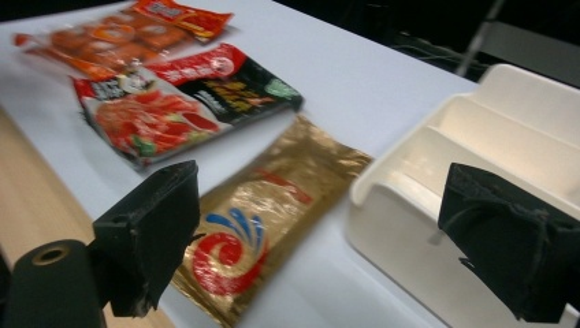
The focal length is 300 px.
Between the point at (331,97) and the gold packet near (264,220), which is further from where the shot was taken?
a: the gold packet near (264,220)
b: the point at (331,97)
b: the point at (331,97)
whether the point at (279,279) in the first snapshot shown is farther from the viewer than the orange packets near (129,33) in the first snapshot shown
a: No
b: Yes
a: No
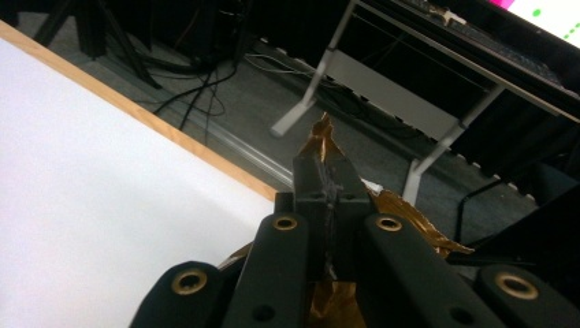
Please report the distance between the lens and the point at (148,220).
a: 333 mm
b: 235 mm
a: 333 mm
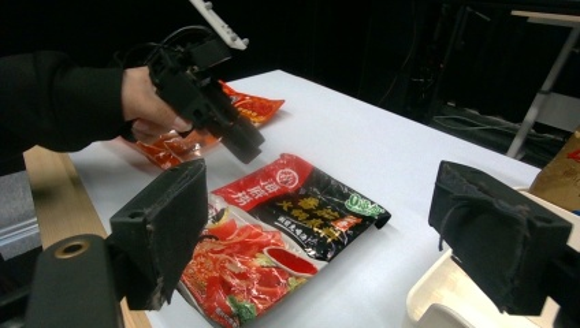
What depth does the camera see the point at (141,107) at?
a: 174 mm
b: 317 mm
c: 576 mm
b: 317 mm
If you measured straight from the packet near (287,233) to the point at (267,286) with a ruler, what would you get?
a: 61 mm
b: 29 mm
a: 61 mm
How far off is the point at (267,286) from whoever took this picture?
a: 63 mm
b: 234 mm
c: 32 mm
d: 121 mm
b: 234 mm
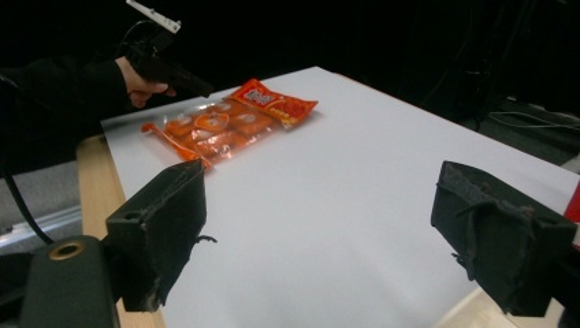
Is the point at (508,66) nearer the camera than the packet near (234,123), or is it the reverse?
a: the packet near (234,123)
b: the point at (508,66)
a: the packet near (234,123)
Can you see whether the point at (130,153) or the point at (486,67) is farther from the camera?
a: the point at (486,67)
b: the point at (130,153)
a: the point at (486,67)
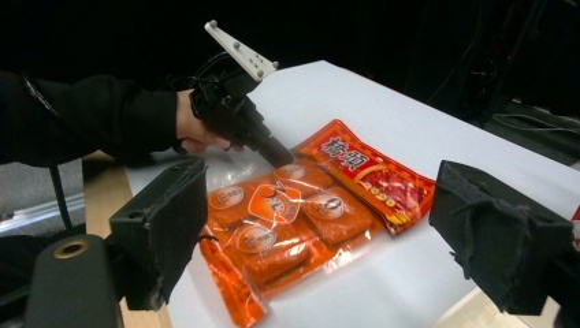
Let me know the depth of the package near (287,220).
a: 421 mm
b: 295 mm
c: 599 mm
b: 295 mm
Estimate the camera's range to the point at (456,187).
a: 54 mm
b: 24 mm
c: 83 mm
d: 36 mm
c: 83 mm
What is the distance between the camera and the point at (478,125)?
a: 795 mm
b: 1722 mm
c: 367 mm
b: 1722 mm
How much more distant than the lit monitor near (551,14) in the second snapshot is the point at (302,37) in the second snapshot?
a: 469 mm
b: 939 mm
b: 939 mm
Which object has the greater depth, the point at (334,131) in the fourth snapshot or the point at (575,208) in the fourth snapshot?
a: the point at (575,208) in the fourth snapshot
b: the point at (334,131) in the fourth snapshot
b: the point at (334,131) in the fourth snapshot
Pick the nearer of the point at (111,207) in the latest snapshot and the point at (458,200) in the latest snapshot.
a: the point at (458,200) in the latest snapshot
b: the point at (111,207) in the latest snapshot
a: the point at (458,200) in the latest snapshot
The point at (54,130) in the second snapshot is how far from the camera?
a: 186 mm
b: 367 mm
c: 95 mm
b: 367 mm
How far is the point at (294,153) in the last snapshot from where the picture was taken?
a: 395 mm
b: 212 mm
a: 395 mm
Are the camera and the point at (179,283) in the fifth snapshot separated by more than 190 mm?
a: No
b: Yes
b: Yes
